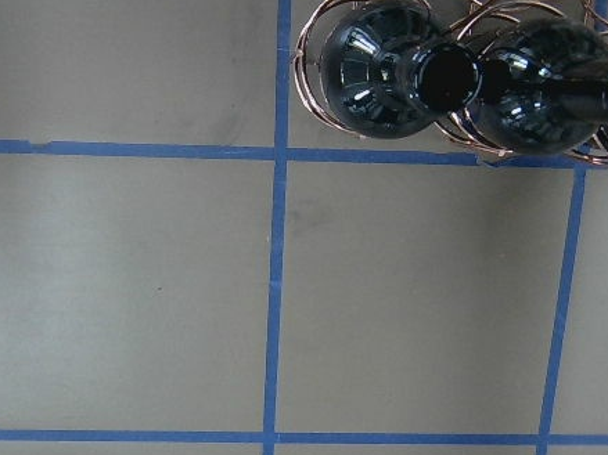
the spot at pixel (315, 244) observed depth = 508 millimeters
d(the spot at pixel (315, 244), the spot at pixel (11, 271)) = 239 millimeters
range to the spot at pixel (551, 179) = 512 millimeters
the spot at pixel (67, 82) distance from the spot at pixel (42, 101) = 24 millimeters
